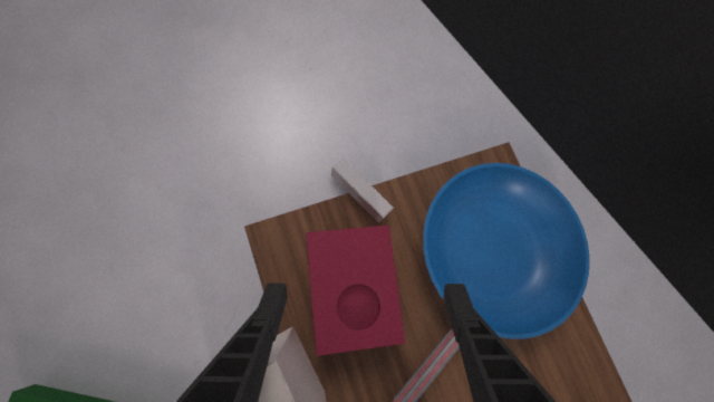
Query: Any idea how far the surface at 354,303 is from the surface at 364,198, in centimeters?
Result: 8 cm
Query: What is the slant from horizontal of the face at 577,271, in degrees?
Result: 59 deg
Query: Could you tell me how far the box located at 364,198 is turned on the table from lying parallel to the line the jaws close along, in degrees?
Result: 44 deg
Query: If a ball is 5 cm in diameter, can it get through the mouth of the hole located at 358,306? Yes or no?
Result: No
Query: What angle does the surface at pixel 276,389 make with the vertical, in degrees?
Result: 90 deg
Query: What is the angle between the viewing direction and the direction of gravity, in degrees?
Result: 16 deg
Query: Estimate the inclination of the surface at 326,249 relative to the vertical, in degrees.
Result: 90 deg
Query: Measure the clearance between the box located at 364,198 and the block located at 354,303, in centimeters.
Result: 1 cm
